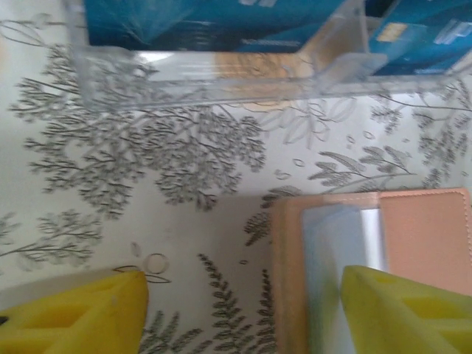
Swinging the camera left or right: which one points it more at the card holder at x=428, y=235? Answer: Right
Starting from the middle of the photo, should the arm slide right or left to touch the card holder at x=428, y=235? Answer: Right
